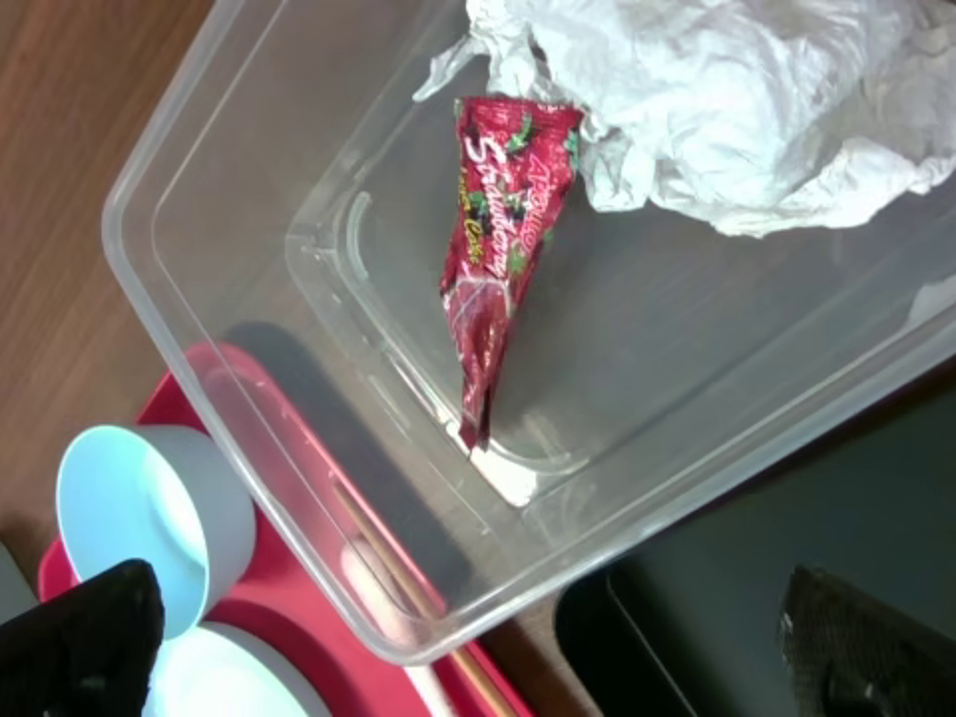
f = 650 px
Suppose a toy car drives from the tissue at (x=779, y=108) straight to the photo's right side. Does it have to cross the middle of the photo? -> No
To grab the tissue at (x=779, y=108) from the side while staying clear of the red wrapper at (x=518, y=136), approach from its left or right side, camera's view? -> Right
